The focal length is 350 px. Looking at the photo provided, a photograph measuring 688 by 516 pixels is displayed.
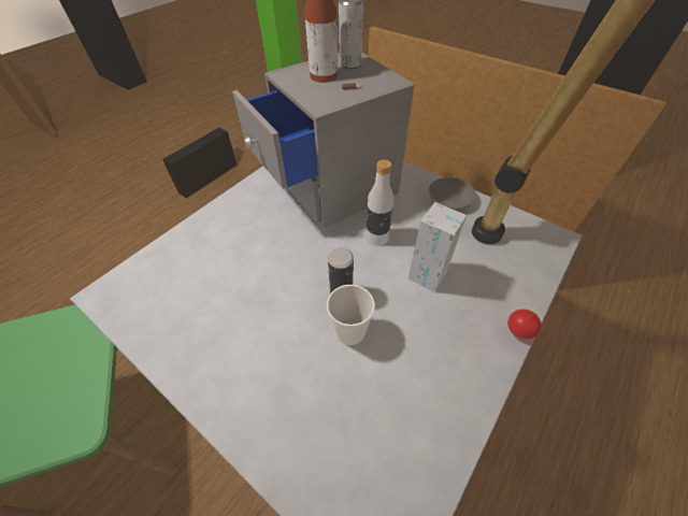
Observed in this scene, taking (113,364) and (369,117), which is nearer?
(369,117)

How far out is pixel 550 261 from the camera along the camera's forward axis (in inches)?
34.42

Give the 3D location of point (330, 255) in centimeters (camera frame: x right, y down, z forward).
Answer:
(-2.7, -0.5, 72.1)

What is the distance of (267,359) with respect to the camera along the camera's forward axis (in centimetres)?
72.2

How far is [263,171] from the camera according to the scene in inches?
43.78

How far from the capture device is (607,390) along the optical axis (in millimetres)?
1311

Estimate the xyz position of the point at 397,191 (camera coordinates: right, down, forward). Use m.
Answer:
(0.155, -0.192, 1.029)

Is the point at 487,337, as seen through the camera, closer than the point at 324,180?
Yes

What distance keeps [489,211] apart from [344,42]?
518 millimetres

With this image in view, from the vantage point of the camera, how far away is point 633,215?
1886mm

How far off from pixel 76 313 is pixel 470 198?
1168 millimetres

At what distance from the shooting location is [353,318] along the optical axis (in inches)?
30.52

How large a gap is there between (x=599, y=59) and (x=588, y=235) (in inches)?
59.59

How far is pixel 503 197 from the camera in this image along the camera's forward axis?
807 millimetres

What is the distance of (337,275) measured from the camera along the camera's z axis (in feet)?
2.384

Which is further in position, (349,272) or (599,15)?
(599,15)

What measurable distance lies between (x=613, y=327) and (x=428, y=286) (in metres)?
1.156
